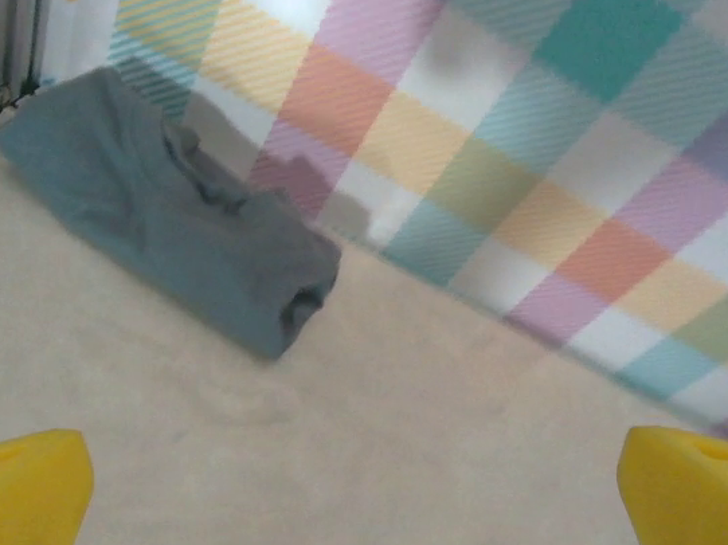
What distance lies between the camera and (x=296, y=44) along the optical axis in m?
0.479

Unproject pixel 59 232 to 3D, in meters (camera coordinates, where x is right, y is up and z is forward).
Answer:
(-0.236, 0.031, 0.399)

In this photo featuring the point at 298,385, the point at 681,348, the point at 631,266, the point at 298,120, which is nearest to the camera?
the point at 298,385

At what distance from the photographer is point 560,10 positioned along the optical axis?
43.2cm

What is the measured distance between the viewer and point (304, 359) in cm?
44.1

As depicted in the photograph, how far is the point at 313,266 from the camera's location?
461 millimetres

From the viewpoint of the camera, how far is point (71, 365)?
341mm

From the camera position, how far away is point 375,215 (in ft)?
1.919

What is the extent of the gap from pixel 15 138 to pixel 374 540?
400 millimetres

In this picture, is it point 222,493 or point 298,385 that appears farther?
point 298,385

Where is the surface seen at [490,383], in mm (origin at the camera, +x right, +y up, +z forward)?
(128, -112, 539)

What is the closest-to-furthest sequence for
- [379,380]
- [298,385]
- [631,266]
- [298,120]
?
[298,385] → [379,380] → [298,120] → [631,266]

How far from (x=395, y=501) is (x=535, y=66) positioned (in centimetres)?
38.1

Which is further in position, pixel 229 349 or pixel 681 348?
pixel 681 348

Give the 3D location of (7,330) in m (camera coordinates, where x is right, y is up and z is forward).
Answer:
(-0.231, -0.038, 0.334)

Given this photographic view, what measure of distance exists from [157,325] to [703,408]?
0.693 meters

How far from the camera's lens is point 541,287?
616 mm

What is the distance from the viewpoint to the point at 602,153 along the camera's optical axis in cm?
50.5

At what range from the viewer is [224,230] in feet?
1.450

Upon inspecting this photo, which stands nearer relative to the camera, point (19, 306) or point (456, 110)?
point (19, 306)

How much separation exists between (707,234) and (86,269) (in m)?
0.582

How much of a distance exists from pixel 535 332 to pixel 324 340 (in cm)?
31.7

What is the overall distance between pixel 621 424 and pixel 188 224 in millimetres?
515
